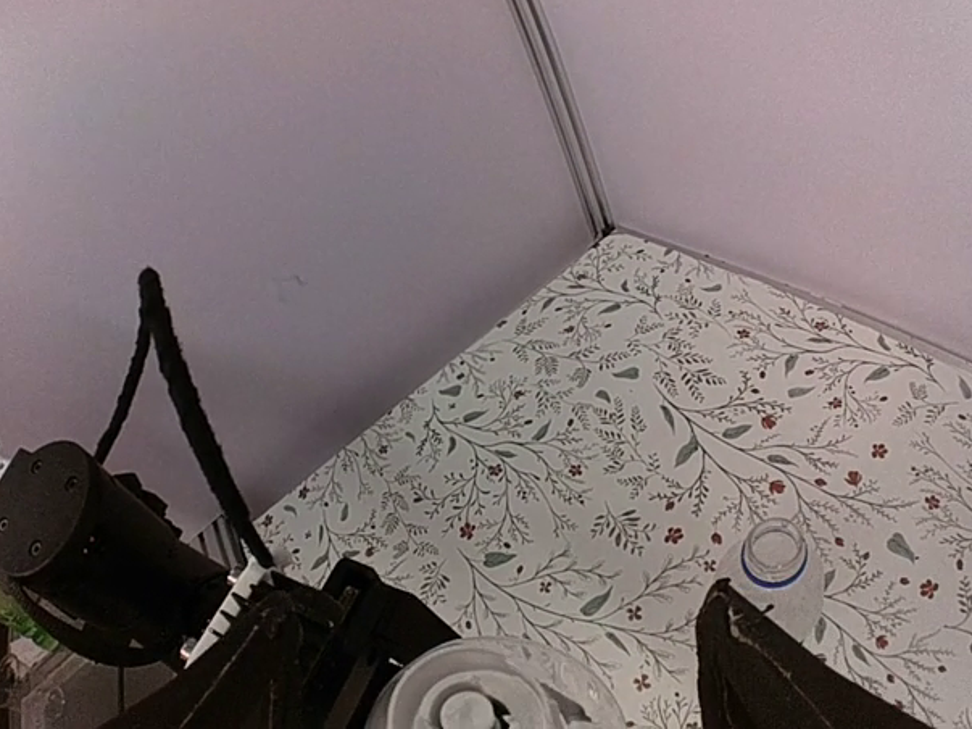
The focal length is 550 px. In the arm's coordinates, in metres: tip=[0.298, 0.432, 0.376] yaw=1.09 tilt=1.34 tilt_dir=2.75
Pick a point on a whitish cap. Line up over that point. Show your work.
Whitish cap: at (473, 700)
Where the gripper would land: (508, 629)
Error right in the picture: about -0.006 m
Error up in the picture: about -0.016 m
Picture right, in the arm's axes = (cos(yaw), sin(yaw)) = (cos(1.09), sin(1.09)) = (0.462, 0.887)
Picture up, in the arm's axes = (-sin(yaw), cos(yaw)) = (-0.887, 0.462)
Move = error right * picture right + error up * picture up = -0.006 * (0.462, 0.887) + (-0.016) * (-0.887, 0.462) = (0.011, -0.013) m
Goal = tip + move = (0.298, 0.432) + (0.011, -0.013) = (0.309, 0.419) m
Distance to move = sqrt(0.011^2 + (-0.013)^2) = 0.017 m
Already lined up (within 0.02 m)? 0.017 < 0.02, so yes
